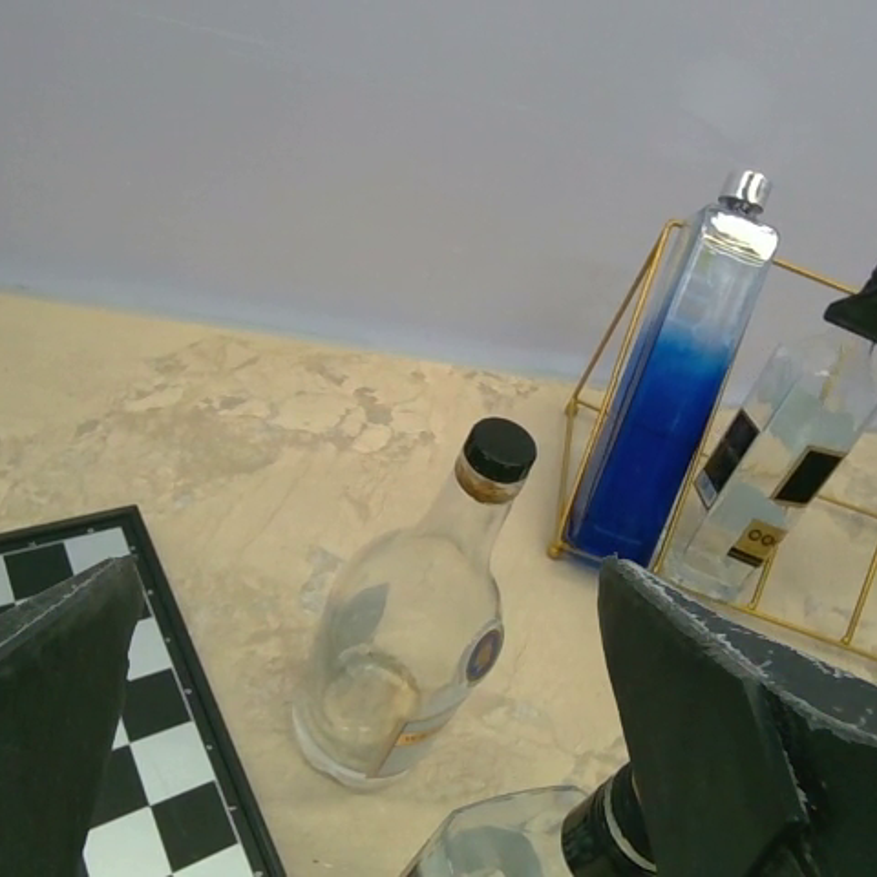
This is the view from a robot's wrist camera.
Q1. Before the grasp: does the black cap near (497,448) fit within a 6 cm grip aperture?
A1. Yep.

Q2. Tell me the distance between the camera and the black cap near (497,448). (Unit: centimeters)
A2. Approximately 31.2 cm.

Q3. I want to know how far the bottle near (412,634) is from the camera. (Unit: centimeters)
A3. Approximately 36.0 cm.

